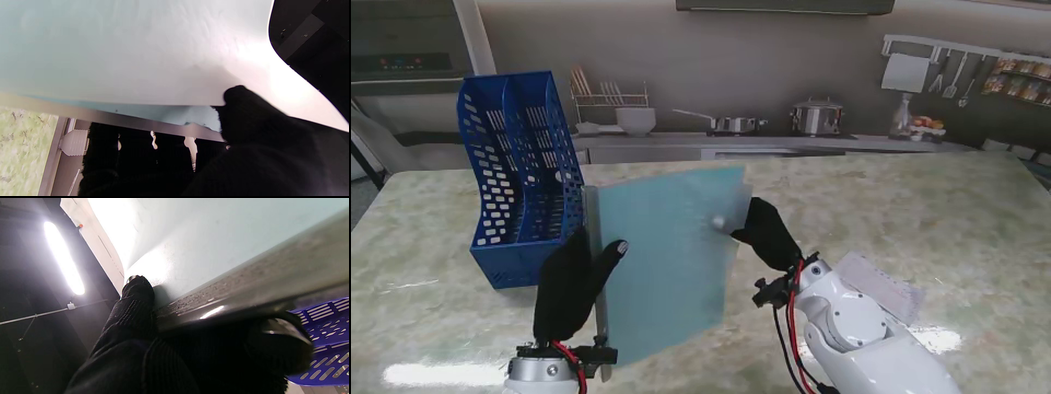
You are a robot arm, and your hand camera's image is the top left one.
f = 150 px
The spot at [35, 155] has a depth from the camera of 1.1 ft.
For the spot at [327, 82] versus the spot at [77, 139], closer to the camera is the spot at [77, 139].
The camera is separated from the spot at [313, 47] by 6.4 ft.
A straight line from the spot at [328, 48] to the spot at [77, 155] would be 8.8 ft long.
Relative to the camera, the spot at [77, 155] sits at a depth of 1.8 ft.
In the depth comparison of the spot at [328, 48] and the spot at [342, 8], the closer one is the spot at [342, 8].
